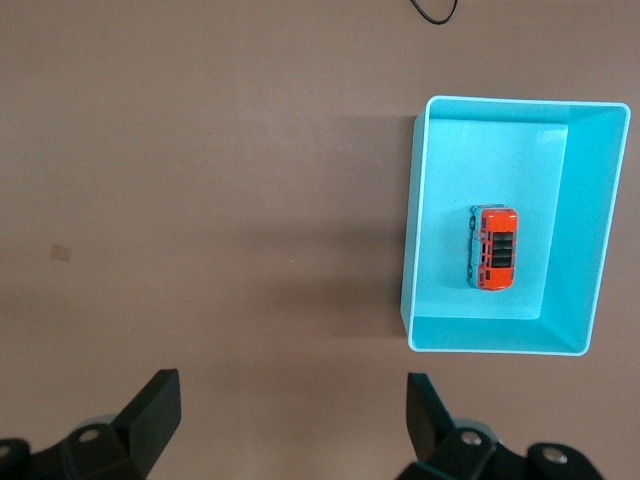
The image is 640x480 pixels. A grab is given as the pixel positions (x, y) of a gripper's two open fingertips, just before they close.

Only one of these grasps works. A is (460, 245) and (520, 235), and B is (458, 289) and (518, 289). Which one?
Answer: A

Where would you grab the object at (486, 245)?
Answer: [[459, 247], [521, 245]]

